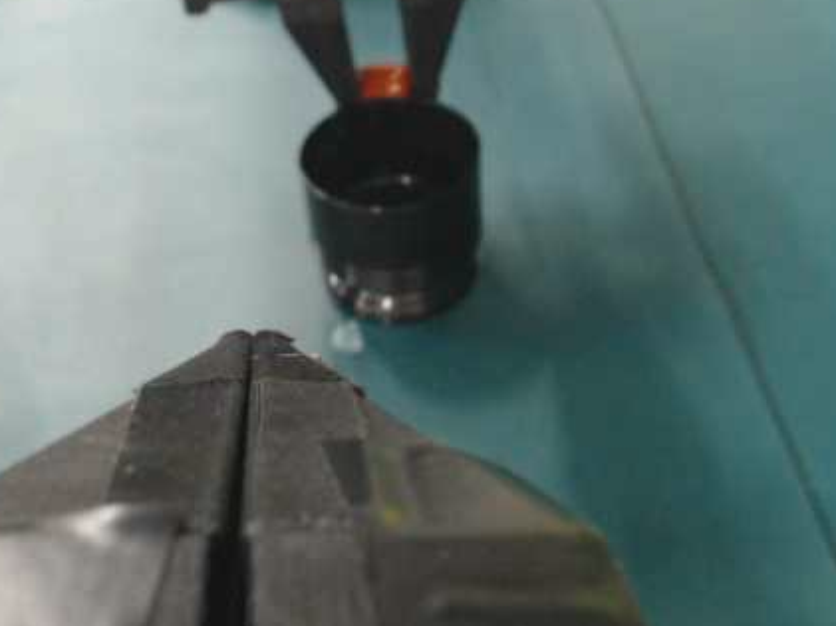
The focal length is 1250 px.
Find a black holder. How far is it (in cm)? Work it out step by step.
Position in the image: (390, 165)
Endpoints: (388, 99), (395, 320)
Apparent size = √((395 - 388)² + (320 - 99)²) = 221 px
Actual size ≈ 8.7 cm
Distance from the camera = focal length · actual size / apparent size = 1250 · 8.7 / 221 = 49.2 cm
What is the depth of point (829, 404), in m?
0.443
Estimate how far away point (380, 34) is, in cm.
66.2
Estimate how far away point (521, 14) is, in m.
0.655
